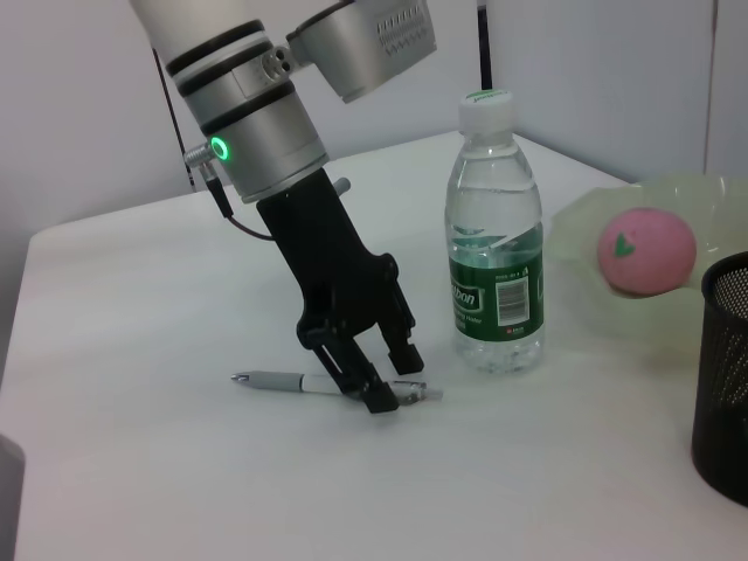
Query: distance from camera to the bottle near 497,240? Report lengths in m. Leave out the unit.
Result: 0.418
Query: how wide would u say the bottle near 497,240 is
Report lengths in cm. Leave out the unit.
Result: 5.8
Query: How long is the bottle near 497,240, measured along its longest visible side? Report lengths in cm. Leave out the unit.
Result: 17.7
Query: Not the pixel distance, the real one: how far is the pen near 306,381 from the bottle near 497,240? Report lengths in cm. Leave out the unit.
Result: 16.6
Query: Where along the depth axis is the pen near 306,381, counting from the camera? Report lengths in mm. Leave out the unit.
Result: 487
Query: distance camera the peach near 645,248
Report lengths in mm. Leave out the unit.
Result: 503
